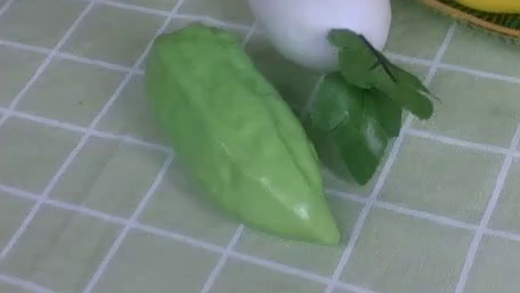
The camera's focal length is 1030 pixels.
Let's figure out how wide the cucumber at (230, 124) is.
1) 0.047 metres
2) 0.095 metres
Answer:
1
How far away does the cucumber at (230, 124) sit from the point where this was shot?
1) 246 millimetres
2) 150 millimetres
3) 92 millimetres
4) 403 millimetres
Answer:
4
